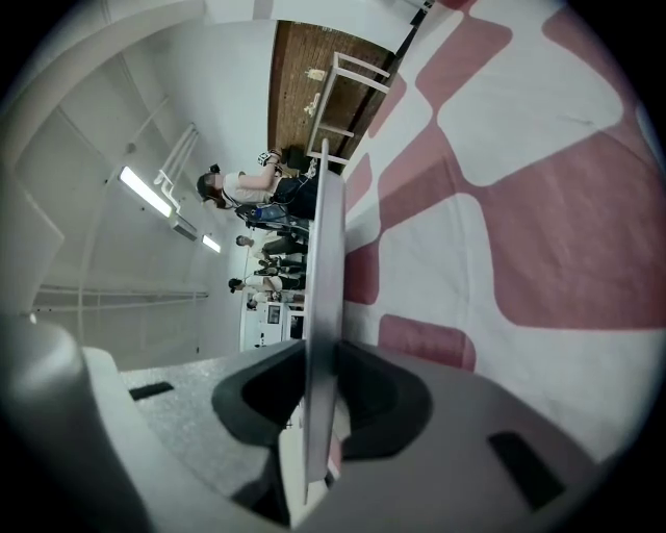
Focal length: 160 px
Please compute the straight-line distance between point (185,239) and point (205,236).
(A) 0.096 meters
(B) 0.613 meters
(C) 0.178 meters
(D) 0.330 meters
(B) 0.613 meters
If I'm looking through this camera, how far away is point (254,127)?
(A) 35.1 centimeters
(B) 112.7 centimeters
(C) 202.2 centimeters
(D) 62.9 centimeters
(C) 202.2 centimeters
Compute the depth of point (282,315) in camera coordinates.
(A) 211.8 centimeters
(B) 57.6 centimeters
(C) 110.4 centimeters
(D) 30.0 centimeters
(A) 211.8 centimeters
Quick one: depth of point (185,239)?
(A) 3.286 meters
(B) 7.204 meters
(A) 3.286 meters
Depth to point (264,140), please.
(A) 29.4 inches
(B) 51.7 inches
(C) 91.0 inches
(C) 91.0 inches
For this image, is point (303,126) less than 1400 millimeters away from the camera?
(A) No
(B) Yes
(A) No
